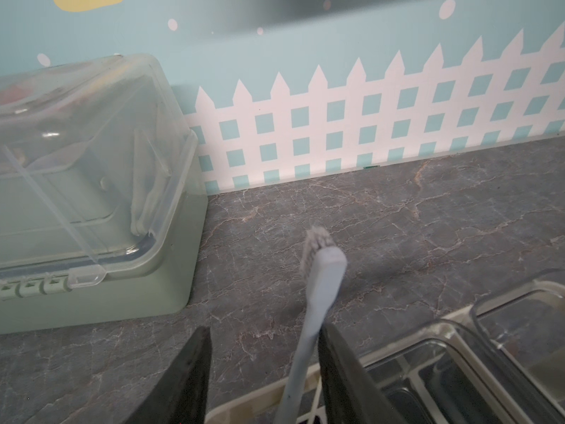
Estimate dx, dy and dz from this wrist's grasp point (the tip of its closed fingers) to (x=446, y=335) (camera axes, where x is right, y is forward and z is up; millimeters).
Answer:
(100, 48, -17)

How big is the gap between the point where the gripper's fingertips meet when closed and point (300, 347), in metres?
0.016

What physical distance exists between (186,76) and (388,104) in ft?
1.070

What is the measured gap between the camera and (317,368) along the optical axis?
128 mm

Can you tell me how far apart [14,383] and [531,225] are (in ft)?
1.977

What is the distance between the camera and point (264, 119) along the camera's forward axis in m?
0.385

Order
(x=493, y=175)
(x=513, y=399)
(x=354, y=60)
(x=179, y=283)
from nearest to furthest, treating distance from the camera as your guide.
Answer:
(x=513, y=399) < (x=179, y=283) < (x=354, y=60) < (x=493, y=175)

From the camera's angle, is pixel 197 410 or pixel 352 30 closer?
pixel 197 410

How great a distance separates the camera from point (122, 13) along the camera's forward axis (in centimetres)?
27.4

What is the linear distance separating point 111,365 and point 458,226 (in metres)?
0.430

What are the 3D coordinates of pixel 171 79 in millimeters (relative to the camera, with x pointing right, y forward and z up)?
(-163, 328, 181)

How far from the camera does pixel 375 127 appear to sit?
16.96 inches

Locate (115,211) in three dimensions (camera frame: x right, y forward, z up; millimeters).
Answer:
(-125, 167, 1)

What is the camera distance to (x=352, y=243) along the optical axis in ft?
1.040

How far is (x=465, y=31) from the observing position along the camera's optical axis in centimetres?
36.0

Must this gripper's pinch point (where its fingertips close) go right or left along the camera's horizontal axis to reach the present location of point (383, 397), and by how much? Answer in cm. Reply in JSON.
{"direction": "right", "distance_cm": 3.4}

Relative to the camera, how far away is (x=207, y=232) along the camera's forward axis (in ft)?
1.139

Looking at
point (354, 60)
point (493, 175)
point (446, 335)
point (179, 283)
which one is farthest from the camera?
point (493, 175)

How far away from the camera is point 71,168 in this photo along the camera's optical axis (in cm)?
13.6

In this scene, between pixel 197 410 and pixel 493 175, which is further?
pixel 493 175

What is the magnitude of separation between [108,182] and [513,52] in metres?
0.572

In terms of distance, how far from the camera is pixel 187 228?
26.4cm

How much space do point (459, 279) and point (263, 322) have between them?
0.216m

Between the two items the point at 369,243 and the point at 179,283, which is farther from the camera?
the point at 369,243

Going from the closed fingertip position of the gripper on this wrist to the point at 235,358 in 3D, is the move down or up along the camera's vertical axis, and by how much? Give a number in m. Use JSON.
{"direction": "down", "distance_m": 0.084}

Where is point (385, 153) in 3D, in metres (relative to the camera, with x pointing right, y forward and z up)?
(0.194, 0.468, 0.105)

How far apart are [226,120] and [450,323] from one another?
14.06 inches
